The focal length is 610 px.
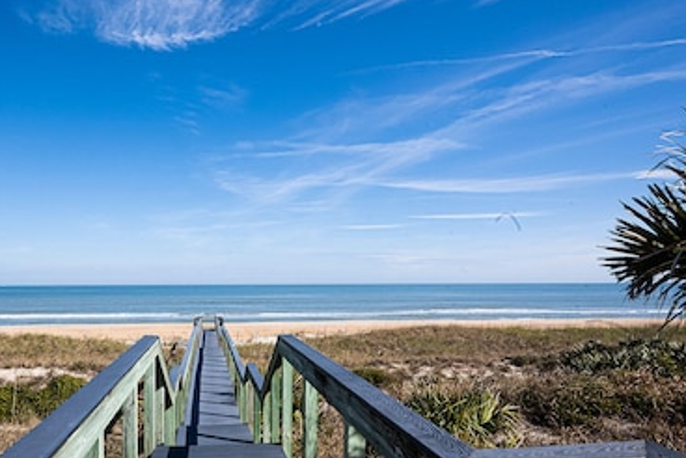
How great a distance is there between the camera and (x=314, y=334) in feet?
99.8

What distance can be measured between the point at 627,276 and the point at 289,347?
9.33 ft

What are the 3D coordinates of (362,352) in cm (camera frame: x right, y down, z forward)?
(62, 437, 2124)

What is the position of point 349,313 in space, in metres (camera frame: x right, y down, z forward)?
(0.41, 7.73, 54.73)

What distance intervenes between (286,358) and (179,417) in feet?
12.0

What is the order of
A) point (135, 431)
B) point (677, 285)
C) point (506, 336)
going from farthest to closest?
point (506, 336)
point (677, 285)
point (135, 431)

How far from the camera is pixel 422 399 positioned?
25.1 feet

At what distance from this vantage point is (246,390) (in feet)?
23.7

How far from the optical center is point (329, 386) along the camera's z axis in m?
2.68

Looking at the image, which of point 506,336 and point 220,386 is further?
point 506,336

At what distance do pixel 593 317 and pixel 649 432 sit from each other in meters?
45.2

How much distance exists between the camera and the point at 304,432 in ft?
11.9

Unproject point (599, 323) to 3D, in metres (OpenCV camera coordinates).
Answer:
(14.94, 5.81, 38.70)

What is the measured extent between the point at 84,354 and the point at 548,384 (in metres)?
15.4

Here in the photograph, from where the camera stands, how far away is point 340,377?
8.32 feet

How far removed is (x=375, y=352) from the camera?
2149cm

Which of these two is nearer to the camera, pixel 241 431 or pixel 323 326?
pixel 241 431

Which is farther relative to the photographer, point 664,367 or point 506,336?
point 506,336

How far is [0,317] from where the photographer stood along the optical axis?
156 feet

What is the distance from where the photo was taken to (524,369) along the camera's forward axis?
16397 millimetres

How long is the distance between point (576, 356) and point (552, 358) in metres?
1.36

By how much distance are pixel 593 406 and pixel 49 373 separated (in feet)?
41.1

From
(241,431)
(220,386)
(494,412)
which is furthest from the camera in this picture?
(220,386)
